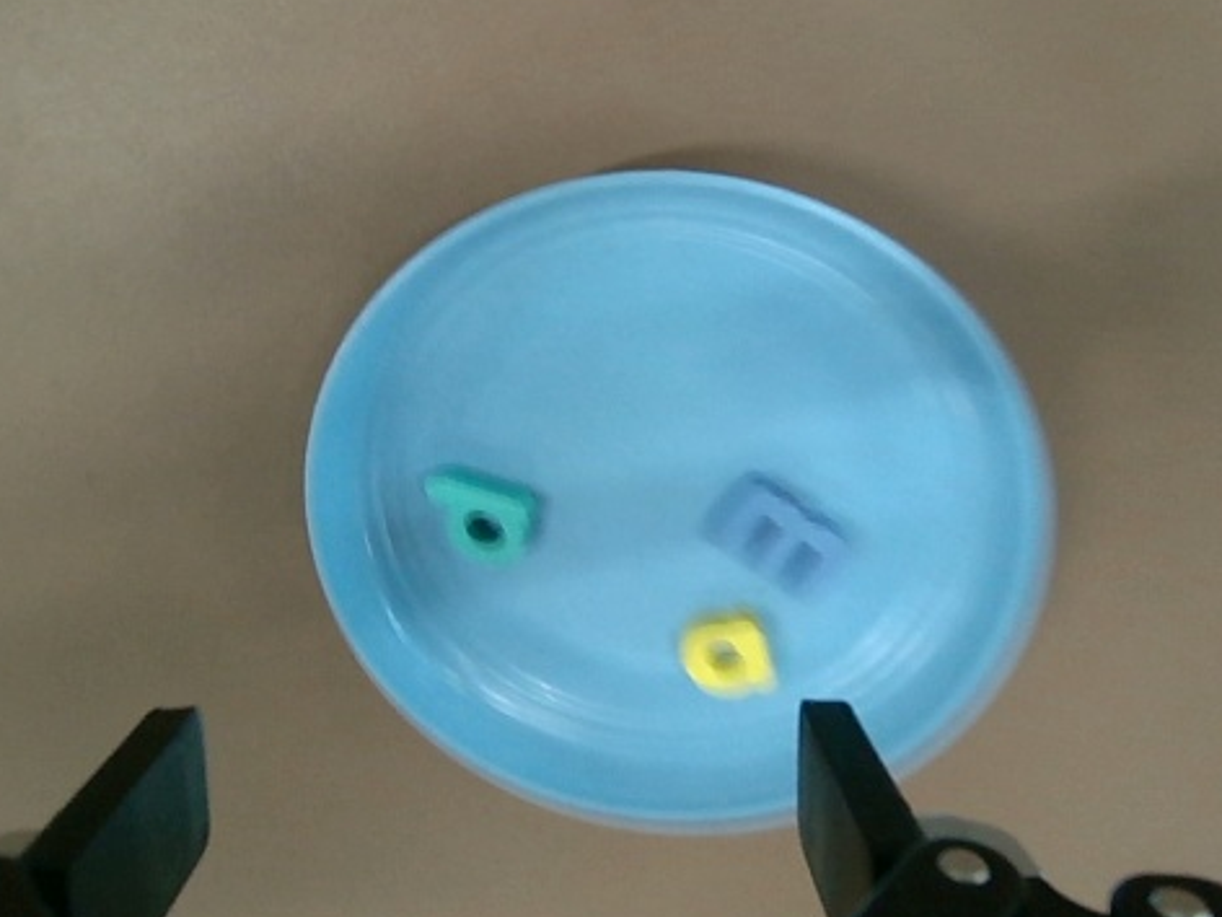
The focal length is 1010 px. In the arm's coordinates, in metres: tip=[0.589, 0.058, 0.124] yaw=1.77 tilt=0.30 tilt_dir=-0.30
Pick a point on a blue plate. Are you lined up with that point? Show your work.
Blue plate: pixel (679, 462)
Spot straight below the gripper: (598, 409)
Gap right in the image: about 0.023 m
Gap up in the image: about -0.015 m
Image right, in the arm's axes = (cos(yaw), sin(yaw)) = (cos(1.77), sin(1.77)) = (-0.198, 0.980)
Image up, in the arm's axes = (-sin(yaw), cos(yaw)) = (-0.980, -0.198)
Move = gap right * image right + gap up * image up = 0.023 * (-0.198, 0.980) + (-0.015) * (-0.980, -0.198) = (0.010, 0.026) m
New position = tip + move = (0.589, 0.058) + (0.010, 0.026) = (0.599, 0.084) m
Length of the move = sqrt(0.010^2 + 0.026^2) = 0.028 m
Lined up (within 0.02 m)? 0.028 >= 0.02, so no
